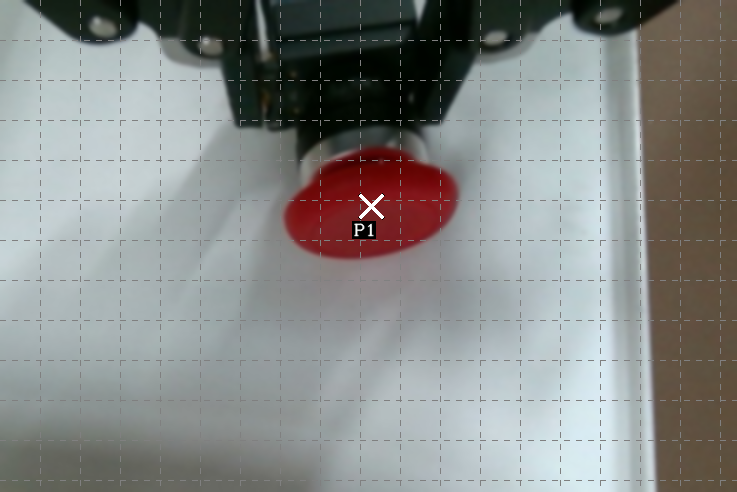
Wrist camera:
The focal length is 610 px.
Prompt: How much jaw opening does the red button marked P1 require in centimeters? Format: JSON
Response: {"estimate_cm": 3.7}

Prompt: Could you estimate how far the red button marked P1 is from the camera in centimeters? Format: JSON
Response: {"estimate_cm": 13.0}

